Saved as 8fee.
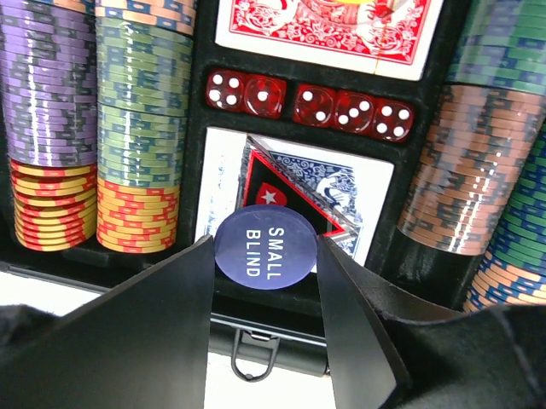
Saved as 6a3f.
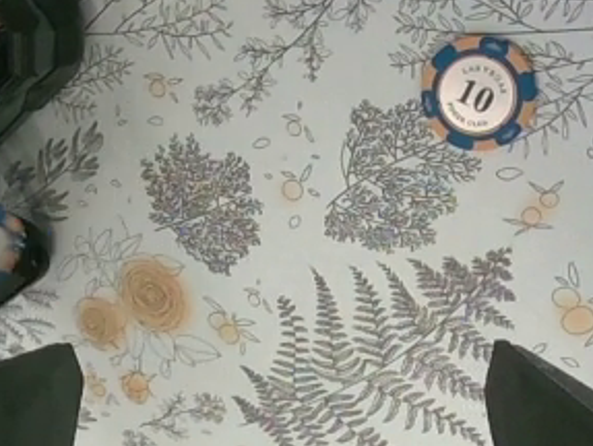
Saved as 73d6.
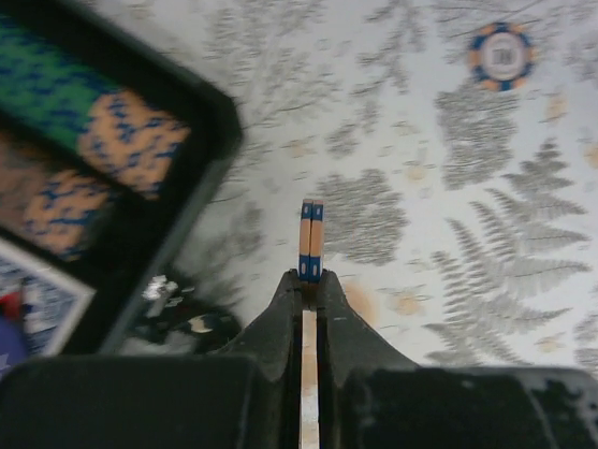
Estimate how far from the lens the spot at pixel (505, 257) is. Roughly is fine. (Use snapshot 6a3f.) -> approximately 30 centimetres
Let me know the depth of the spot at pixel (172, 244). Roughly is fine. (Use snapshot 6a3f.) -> approximately 37 centimetres
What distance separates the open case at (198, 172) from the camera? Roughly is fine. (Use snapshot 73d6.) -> approximately 19 centimetres
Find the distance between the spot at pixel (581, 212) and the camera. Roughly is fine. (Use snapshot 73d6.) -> approximately 26 centimetres
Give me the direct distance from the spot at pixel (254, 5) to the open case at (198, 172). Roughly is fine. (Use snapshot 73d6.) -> approximately 11 centimetres
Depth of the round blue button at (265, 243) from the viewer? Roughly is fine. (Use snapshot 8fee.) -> approximately 15 centimetres
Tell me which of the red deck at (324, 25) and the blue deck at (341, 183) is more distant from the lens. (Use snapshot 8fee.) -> the blue deck
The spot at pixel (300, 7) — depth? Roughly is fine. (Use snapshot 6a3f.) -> approximately 31 centimetres
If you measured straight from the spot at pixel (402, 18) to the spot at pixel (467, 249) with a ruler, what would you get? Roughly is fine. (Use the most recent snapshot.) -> approximately 14 centimetres
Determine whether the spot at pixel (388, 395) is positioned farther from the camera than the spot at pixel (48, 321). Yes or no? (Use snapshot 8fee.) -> yes
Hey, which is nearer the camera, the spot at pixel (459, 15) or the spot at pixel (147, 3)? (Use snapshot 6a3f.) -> the spot at pixel (459, 15)
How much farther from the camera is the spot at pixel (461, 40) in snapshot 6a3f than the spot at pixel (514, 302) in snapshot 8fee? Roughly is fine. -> 13 centimetres
